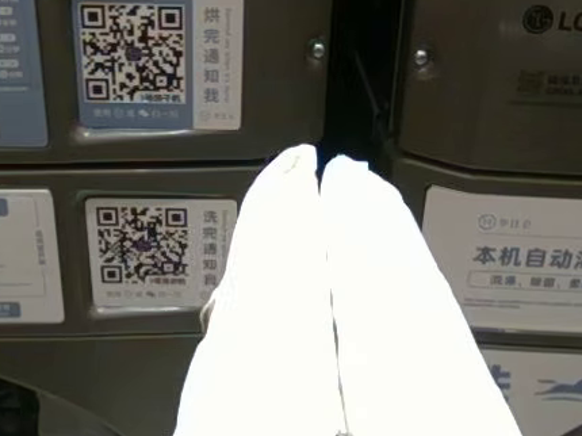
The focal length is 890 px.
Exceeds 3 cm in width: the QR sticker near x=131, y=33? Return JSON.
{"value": true}
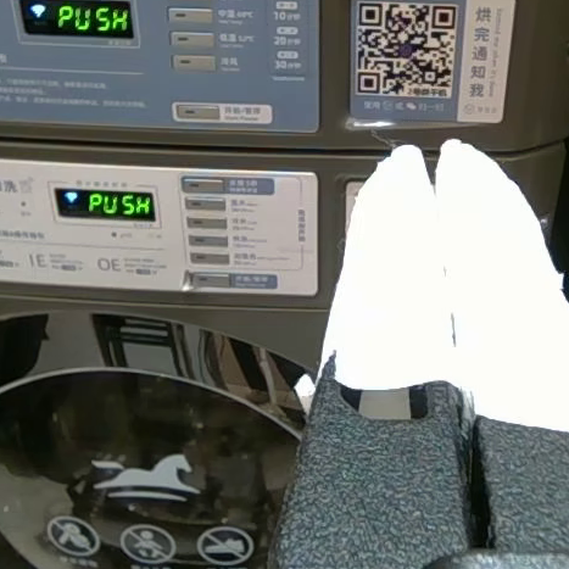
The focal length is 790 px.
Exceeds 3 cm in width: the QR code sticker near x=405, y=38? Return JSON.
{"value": true}
